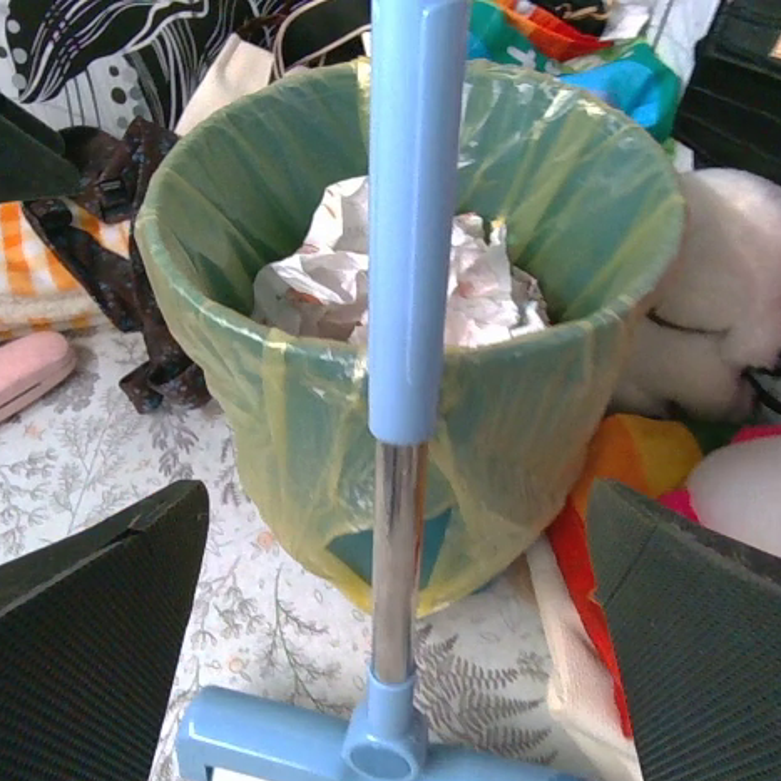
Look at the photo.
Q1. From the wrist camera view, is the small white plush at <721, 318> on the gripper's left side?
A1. Nope

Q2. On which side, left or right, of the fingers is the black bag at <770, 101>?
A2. Pretty sure it's right.

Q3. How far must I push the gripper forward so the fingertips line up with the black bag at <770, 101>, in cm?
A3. 33.2 cm ahead.

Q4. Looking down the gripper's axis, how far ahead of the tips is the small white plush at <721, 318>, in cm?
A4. Roughly 24.2 cm ahead of the tips.

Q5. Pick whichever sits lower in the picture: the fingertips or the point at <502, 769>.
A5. The point at <502, 769> is lower in the picture.

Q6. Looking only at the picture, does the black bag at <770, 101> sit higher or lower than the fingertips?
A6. In the picture, the black bag at <770, 101> appears higher than the fingertips.

